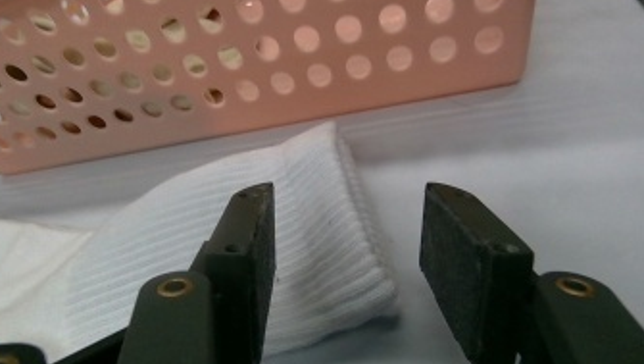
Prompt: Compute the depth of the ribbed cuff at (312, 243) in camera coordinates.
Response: Approx. 10.6 cm

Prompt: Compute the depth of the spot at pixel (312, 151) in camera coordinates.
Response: Approx. 12.7 cm

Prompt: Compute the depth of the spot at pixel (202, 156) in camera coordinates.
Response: Approx. 18.7 cm

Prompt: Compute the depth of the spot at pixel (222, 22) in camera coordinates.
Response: Approx. 14.5 cm

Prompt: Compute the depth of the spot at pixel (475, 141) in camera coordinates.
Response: Approx. 14.5 cm

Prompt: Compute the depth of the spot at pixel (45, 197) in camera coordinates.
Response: Approx. 20.3 cm

